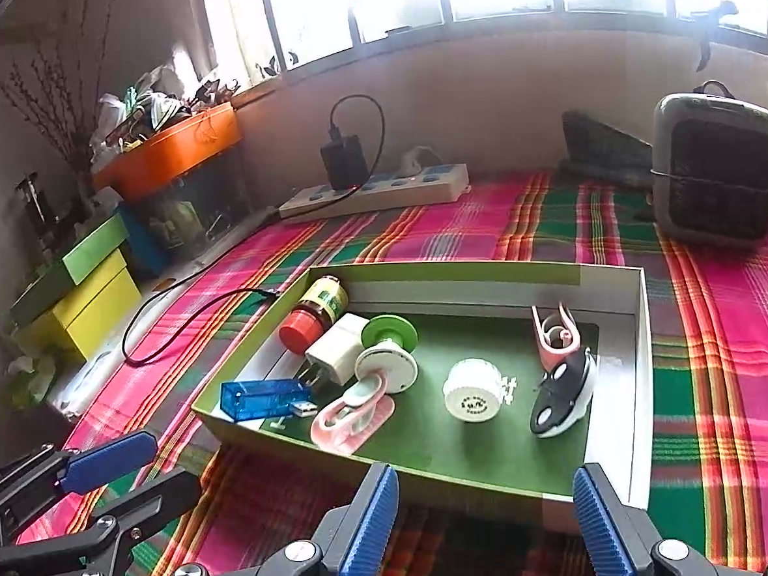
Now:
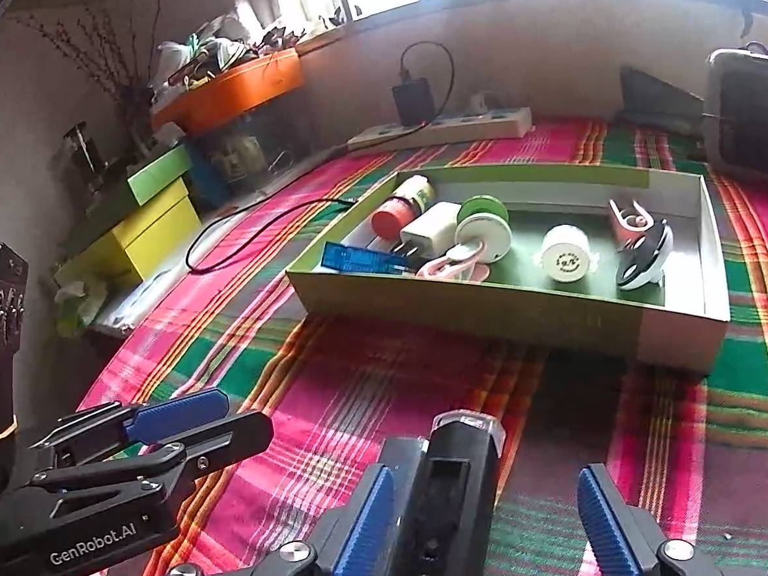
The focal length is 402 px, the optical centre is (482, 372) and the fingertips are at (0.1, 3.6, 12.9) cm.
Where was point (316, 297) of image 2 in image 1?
[223, 435]
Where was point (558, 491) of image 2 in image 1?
out of view
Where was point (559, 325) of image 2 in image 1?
[456, 501]
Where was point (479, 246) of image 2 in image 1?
[378, 385]
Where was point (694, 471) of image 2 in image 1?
out of view
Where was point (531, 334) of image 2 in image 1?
[431, 502]
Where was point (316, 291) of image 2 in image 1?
[220, 431]
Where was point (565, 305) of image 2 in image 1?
[456, 491]
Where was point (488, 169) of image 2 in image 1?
[403, 265]
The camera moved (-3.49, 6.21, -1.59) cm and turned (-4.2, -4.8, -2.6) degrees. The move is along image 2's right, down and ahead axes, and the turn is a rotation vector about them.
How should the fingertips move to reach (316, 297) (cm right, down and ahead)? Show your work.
Same point in image 1: (223, 435)
Lens distortion: too large to triangulate
Estimated depth ~ 23.1 cm
Right of the camera ~ -10.3 cm
Down from the camera ~ -4.6 cm
From the fingertips = (right, down, depth) - fingertips = (-10.3, -4.6, 23.1) - (0.1, 3.6, 12.9) = (-10.4, -8.2, 10.2) cm
Between the fingers? no
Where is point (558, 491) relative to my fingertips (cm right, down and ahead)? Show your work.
Same point in image 1: out of view, so can't triangulate
Estimated depth ~ 14.6 cm
Right of the camera ~ 2.9 cm
Down from the camera ~ 4.5 cm
From the fingertips = (right, down, depth) - fingertips = (2.9, 4.5, 14.6) - (0.1, 3.6, 12.9) = (2.8, 0.9, 1.7) cm
Between the fingers? maybe
